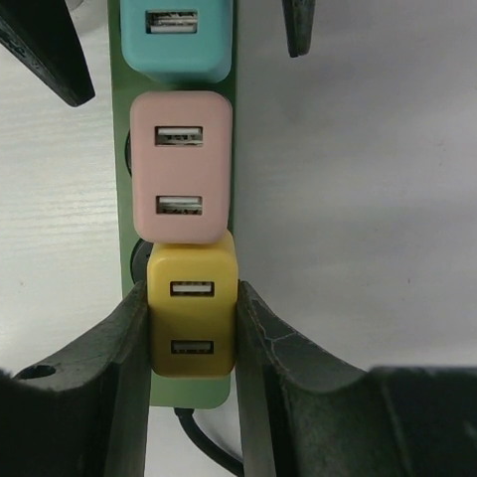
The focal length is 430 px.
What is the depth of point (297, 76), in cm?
17.2
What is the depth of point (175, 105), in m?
0.106
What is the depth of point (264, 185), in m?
0.187
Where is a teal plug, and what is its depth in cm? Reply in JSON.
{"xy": [174, 30], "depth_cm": 10.3}
